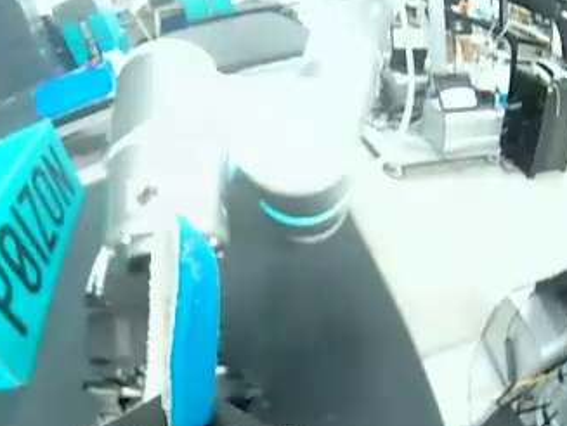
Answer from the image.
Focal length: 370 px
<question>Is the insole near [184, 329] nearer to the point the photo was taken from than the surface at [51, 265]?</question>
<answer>yes</answer>
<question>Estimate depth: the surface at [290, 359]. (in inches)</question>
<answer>About 12.6 in.</answer>
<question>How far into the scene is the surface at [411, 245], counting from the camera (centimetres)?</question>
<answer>144.4 cm, roughly.</answer>
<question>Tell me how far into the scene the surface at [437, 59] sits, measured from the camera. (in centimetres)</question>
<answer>The camera is 181.8 cm from the surface at [437, 59].</answer>
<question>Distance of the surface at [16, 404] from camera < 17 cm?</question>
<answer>no</answer>
